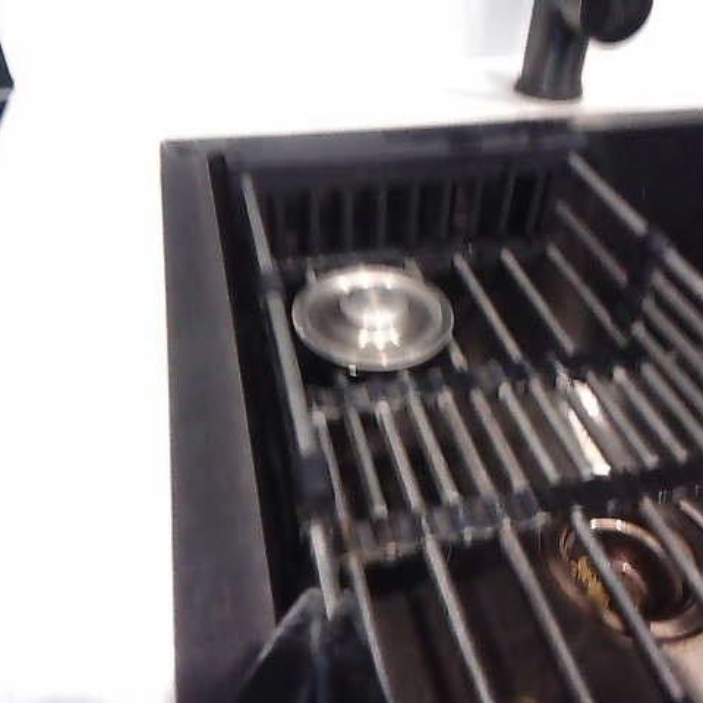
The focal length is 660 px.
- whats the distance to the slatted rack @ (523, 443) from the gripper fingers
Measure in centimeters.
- 23.3 centimeters
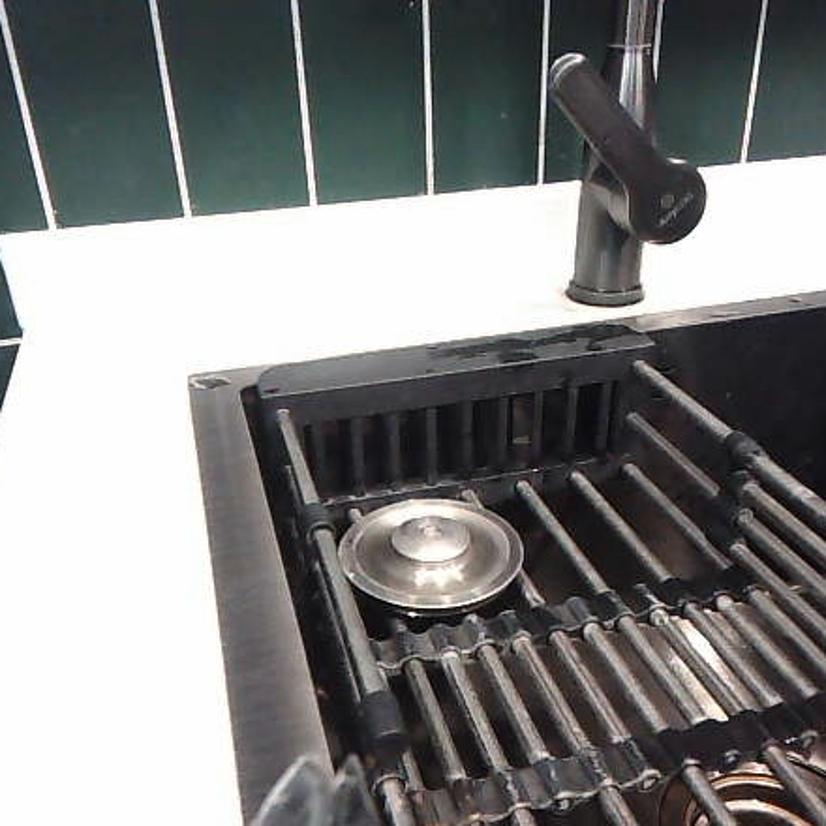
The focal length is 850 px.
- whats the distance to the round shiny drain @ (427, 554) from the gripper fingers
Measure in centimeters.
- 29.2 centimeters
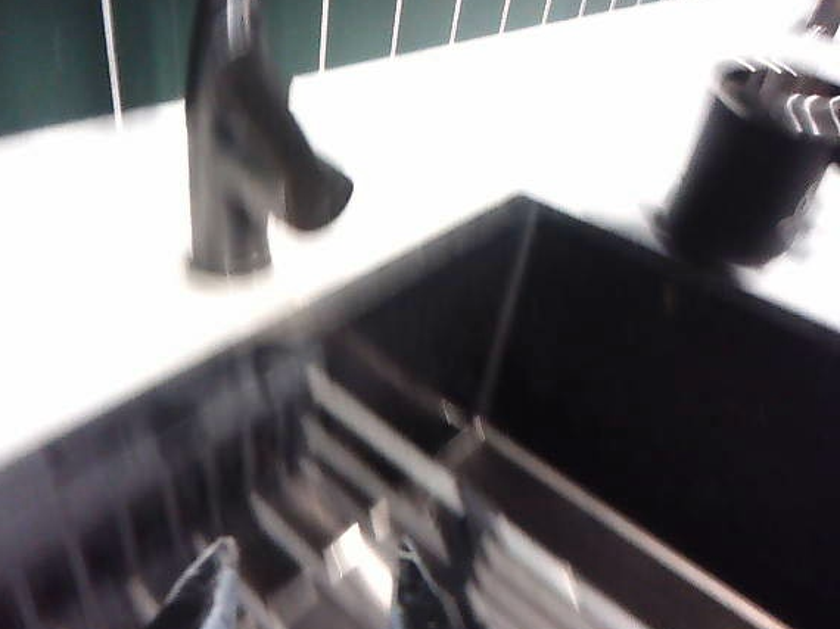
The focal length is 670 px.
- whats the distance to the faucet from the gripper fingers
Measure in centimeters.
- 21.8 centimeters
